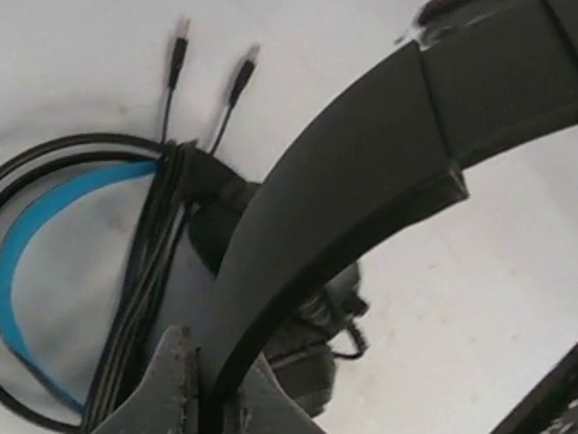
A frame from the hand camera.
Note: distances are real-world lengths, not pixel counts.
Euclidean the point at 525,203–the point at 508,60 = 49 cm
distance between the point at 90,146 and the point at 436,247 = 24 cm
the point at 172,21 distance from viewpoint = 48 cm
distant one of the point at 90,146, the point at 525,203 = The point at 525,203
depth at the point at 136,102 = 46 cm
